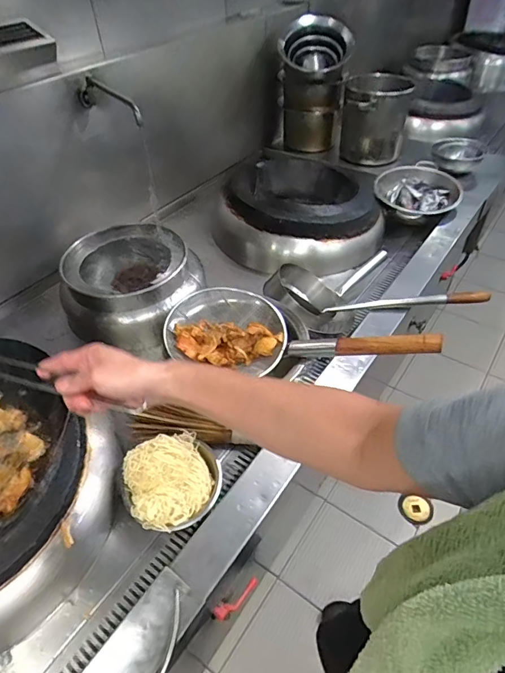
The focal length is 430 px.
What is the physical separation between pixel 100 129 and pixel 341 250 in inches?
26.27

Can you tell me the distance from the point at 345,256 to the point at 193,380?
0.810 m

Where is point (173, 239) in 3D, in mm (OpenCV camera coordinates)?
(-190, -234, 1048)

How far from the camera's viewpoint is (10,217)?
100.1cm

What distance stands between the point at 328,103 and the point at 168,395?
1.222m

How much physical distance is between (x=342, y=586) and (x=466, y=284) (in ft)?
4.334

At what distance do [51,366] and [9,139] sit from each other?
27.45 inches

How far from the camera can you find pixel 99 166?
111.7 cm

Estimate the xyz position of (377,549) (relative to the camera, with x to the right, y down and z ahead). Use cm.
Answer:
(36.1, 61.4, 125.4)

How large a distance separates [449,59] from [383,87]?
0.821 meters

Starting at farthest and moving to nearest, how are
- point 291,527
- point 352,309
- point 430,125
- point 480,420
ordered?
point 430,125 → point 291,527 → point 352,309 → point 480,420

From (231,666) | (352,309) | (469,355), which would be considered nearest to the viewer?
(352,309)

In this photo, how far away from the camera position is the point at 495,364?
1.721m

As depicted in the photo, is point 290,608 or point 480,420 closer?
point 480,420

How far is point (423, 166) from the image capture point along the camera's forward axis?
4.268 ft

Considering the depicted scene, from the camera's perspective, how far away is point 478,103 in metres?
1.840

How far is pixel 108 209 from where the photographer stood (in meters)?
1.188

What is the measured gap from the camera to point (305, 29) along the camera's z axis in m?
1.176

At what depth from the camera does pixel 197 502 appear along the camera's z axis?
71.6cm

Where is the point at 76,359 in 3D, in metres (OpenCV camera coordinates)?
(-0.196, 0.025, 0.483)

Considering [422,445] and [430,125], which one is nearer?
[422,445]

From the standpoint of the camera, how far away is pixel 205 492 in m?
0.728

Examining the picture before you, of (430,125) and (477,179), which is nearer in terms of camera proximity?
(477,179)
